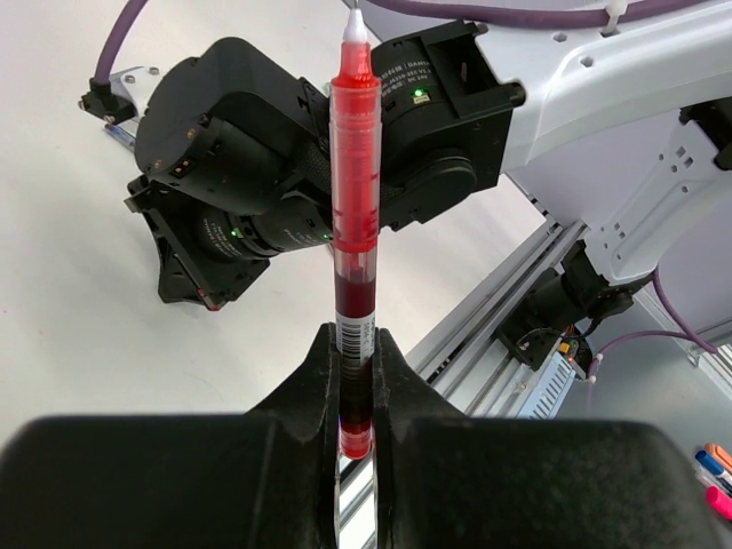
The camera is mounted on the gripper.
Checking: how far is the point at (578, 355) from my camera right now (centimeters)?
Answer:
Its depth is about 61.2 cm.
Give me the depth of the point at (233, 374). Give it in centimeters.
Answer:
Roughly 37.1 cm.
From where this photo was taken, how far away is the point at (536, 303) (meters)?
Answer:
Around 0.583 m.
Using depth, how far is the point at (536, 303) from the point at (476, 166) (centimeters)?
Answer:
My estimate is 40.6 cm.
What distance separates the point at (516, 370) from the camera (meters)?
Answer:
It's about 0.539 m away.
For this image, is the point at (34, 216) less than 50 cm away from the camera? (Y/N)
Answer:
Y
